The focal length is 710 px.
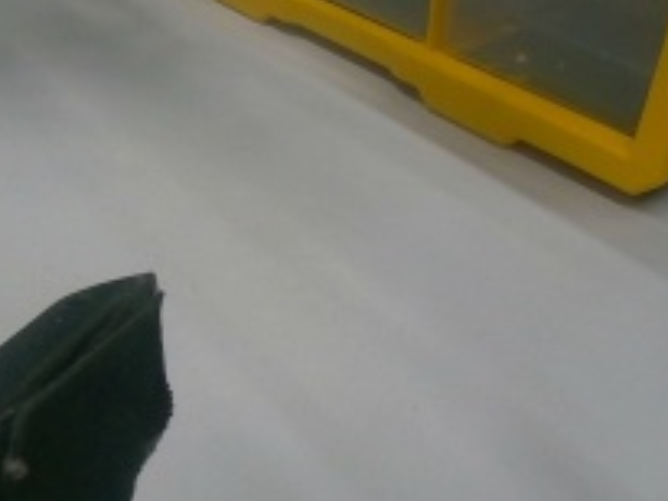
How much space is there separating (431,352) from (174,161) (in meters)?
0.151

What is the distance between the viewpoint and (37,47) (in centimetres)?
40.5

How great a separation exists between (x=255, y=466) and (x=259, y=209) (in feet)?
0.398

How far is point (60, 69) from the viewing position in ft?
1.252

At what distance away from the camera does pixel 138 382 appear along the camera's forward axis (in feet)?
0.277

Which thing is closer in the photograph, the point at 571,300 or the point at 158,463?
the point at 158,463

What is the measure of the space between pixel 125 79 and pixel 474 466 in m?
0.276

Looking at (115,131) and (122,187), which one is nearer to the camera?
(122,187)

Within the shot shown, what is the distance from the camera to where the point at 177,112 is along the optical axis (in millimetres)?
349

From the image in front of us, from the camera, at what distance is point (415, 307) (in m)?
0.241

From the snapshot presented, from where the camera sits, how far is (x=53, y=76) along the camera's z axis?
0.377m

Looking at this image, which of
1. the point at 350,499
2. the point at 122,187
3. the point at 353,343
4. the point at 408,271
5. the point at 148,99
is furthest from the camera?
the point at 148,99

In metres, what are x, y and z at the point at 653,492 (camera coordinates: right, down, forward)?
(0.086, 0.066, 0.182)

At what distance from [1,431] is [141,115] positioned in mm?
299

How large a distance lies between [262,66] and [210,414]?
0.779 ft

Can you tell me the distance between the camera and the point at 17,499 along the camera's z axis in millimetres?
64

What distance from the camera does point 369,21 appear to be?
1.254 feet

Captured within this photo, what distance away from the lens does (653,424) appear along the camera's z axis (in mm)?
201

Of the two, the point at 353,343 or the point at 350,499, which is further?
the point at 353,343

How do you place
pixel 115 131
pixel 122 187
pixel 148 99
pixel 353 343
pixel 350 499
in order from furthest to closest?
pixel 148 99 > pixel 115 131 > pixel 122 187 > pixel 353 343 > pixel 350 499

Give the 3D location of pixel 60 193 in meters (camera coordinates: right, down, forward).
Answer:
(-0.108, -0.022, 0.292)

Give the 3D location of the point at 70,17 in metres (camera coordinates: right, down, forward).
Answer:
(-0.156, -0.139, 0.441)

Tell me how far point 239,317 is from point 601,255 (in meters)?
0.138
